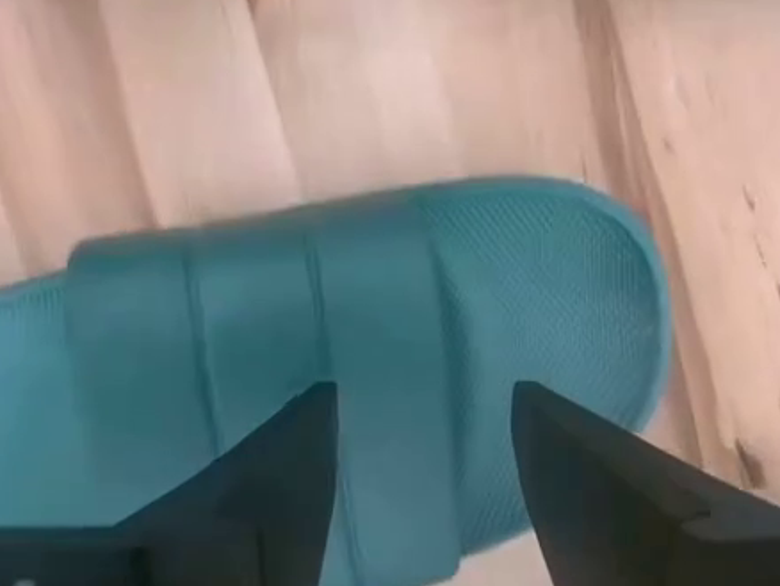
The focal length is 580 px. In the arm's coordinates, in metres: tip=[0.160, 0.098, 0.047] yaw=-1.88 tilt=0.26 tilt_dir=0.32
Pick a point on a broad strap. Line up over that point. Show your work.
Broad strap: pixel (392, 316)
Where the gripper would land: (439, 370)
Error right in the image: about -0.010 m
Error up in the image: about 0.012 m
Image right, in the arm's axes = (cos(yaw), sin(yaw)) = (cos(-1.88), sin(-1.88)) = (-0.304, -0.953)
Image up, in the arm's axes = (-sin(yaw), cos(yaw)) = (0.953, -0.304)
Move = error right * image right + error up * image up = -0.010 * (-0.304, -0.953) + 0.012 * (0.953, -0.304) = (0.014, 0.006) m
Target = tip + move = (0.160, 0.098) + (0.014, 0.006) = (0.174, 0.104) m
Distance to move = sqrt(0.014^2 + 0.006^2) = 0.015 m
Lined up before moving (within 0.02 m)? 0.015 < 0.02, so yes
